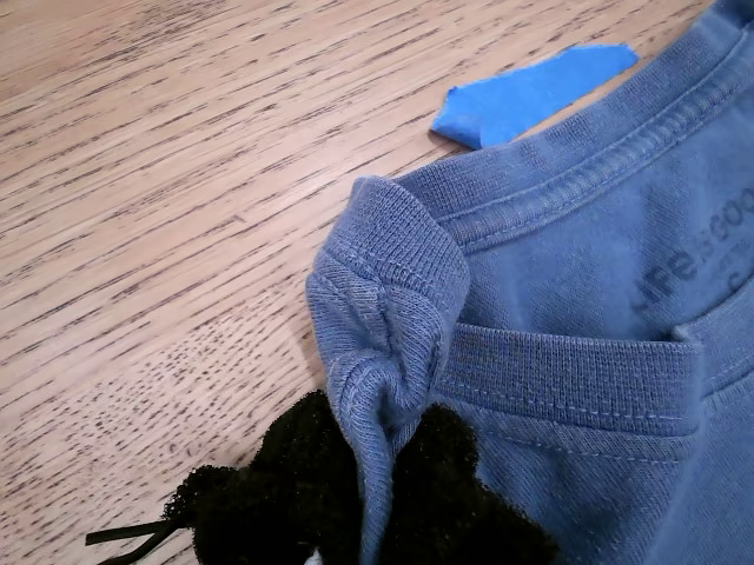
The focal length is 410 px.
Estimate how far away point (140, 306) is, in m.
0.09
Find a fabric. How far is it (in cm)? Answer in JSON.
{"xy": [485, 112], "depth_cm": 11.3}
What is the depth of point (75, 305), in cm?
9.1
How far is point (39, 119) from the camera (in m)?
0.10
